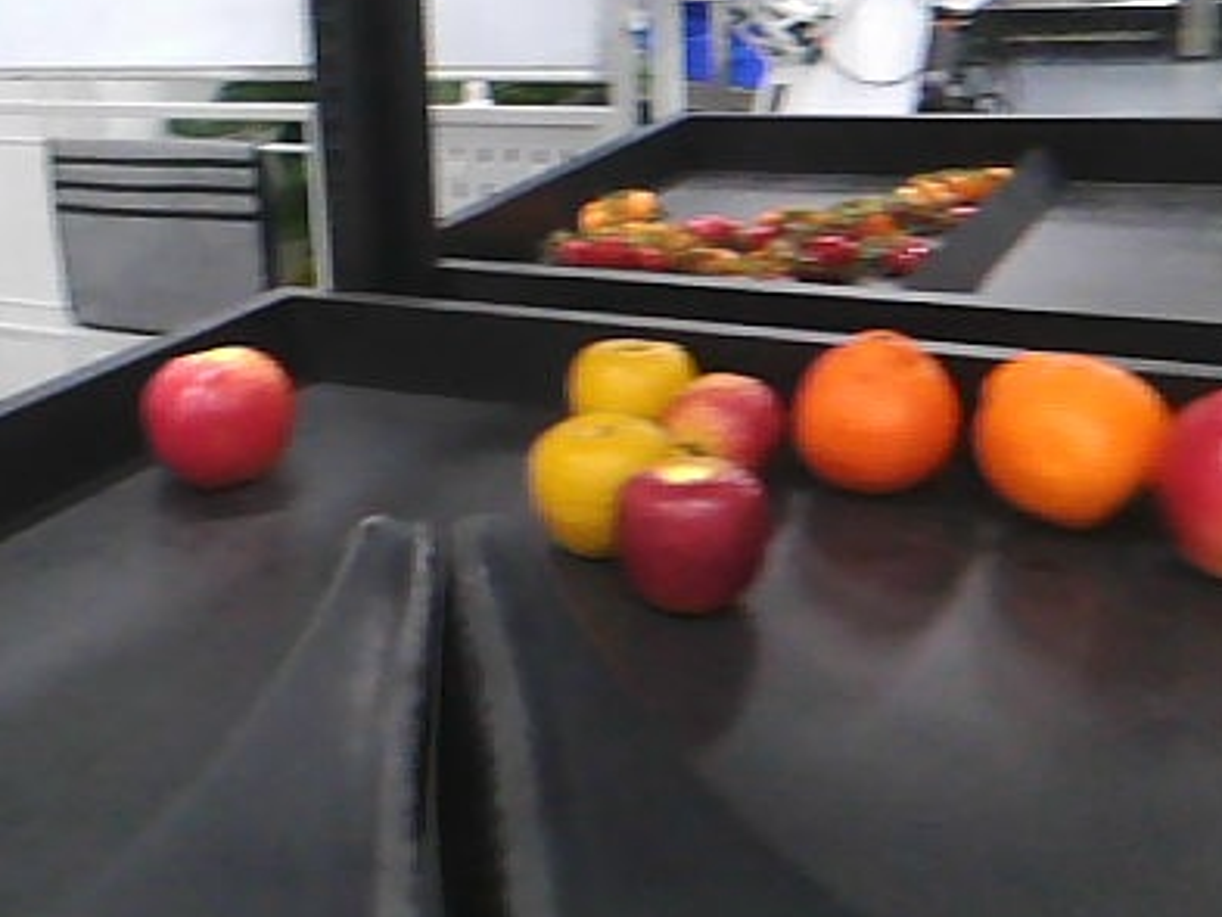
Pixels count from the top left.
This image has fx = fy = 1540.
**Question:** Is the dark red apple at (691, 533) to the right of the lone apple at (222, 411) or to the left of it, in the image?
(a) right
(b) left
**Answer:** (a)

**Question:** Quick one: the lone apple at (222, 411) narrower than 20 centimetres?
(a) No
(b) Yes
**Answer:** (b)

